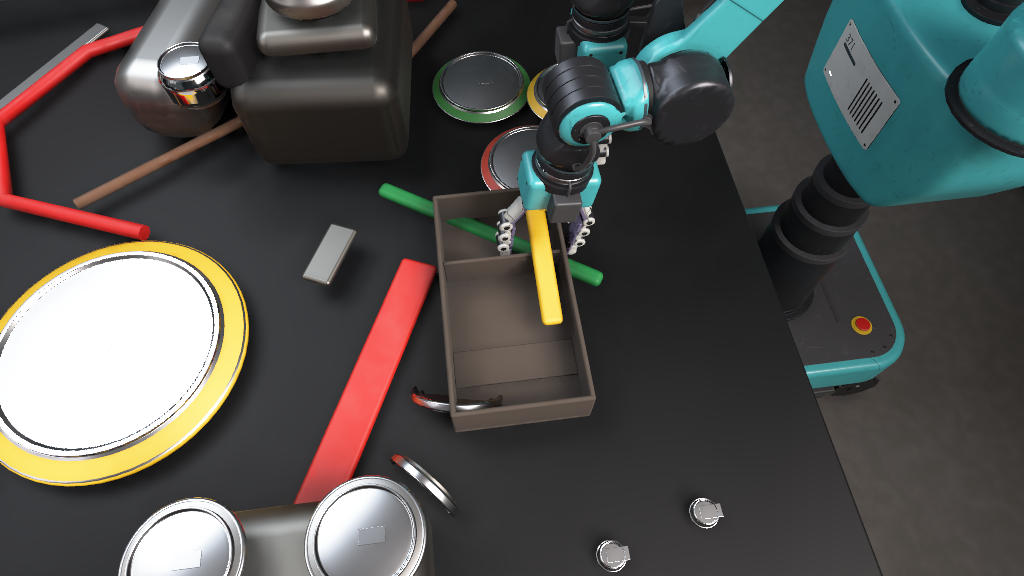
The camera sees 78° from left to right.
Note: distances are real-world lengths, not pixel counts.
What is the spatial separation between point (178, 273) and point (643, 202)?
62.7 cm

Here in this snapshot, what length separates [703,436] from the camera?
2.407 feet

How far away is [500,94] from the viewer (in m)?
0.971

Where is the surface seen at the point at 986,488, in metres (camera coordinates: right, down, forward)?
(1.151, 0.487, 1.532)

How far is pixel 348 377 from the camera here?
0.769 metres

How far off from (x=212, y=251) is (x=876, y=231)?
72.08 inches

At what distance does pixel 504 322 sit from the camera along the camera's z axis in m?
0.795

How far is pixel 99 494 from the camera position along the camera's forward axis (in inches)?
27.63

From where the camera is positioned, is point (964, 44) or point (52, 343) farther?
point (964, 44)

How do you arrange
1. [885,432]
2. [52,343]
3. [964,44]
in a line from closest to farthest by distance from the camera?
[52,343] < [964,44] < [885,432]

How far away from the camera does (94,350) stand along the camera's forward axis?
2.465ft

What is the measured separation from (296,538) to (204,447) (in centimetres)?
21.5

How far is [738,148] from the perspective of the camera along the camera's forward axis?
2.055m

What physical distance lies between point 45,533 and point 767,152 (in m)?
2.033

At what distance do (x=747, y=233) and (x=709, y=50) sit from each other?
337mm

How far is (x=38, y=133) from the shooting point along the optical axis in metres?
0.960

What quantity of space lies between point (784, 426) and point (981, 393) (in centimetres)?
129.0

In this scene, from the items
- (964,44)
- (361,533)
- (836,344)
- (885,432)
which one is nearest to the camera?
(361,533)

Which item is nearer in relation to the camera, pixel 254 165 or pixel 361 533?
pixel 361 533

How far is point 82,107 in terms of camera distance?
0.986 meters

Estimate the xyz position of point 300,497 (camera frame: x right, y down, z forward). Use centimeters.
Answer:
(-23.1, 22.9, 68.9)

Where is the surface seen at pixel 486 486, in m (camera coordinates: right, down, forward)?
(-0.029, 0.222, 0.706)

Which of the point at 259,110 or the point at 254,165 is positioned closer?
the point at 259,110
